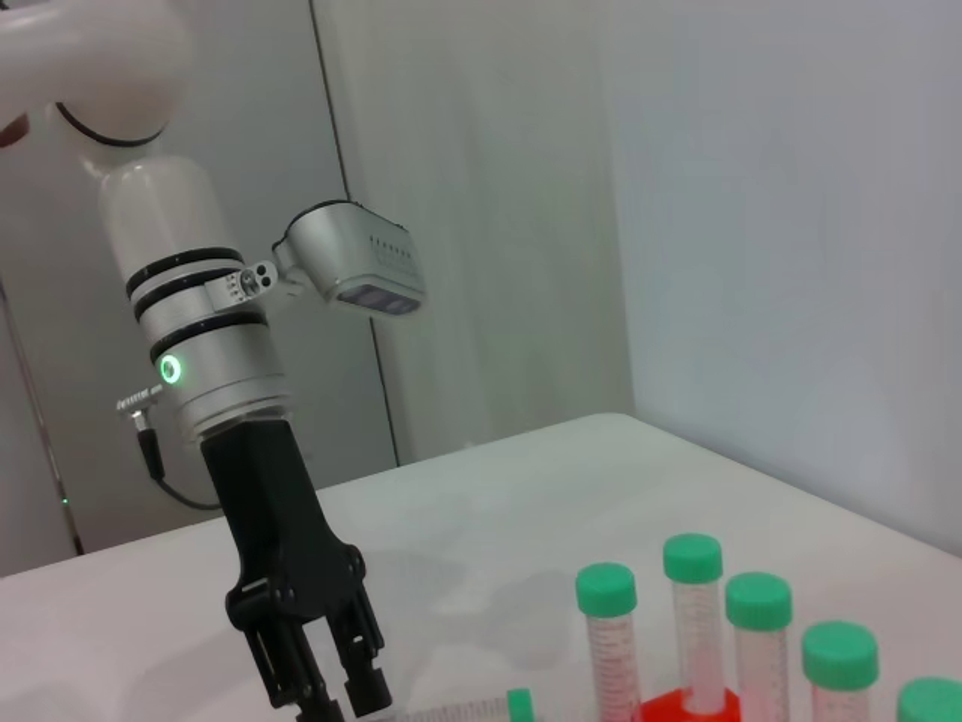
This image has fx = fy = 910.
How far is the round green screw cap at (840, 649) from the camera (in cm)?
27.3
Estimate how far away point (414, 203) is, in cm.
169.3
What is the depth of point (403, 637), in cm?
54.4
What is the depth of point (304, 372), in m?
2.127
